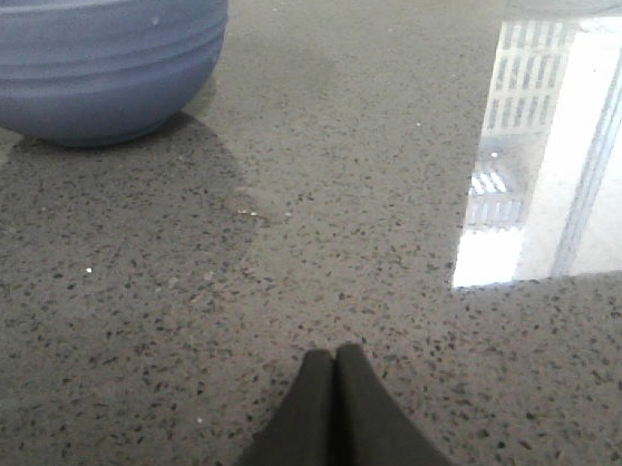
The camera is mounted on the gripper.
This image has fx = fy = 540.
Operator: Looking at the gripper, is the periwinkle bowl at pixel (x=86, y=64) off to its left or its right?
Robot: left
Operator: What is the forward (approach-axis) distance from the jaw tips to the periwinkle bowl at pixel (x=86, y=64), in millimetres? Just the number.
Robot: 130
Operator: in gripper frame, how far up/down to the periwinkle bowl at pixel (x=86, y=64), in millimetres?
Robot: up: 59
